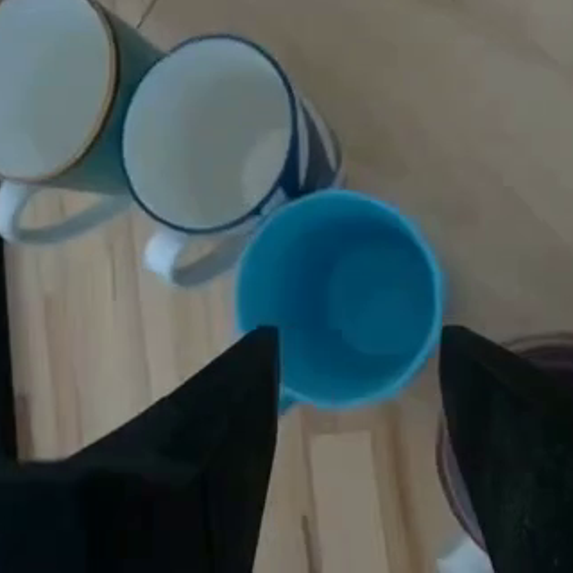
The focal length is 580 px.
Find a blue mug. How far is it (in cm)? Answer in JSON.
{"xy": [339, 269], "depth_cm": 32.0}
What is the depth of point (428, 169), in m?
0.316
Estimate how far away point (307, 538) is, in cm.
37.3
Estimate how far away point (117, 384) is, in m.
0.428
